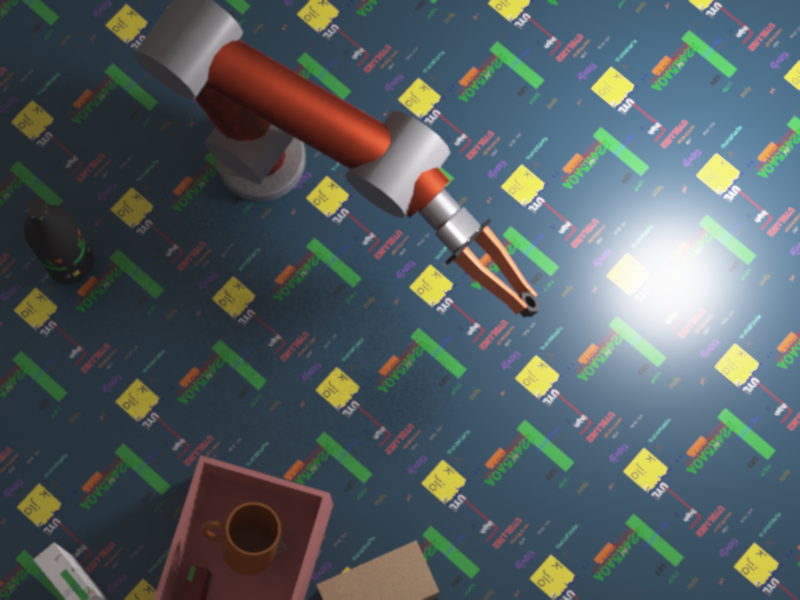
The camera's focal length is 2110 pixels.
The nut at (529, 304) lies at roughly 3.11 m from the camera.
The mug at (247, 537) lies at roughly 3.15 m from the camera.
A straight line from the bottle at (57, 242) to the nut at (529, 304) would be 0.70 m long.
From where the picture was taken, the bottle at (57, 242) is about 3.10 m away.
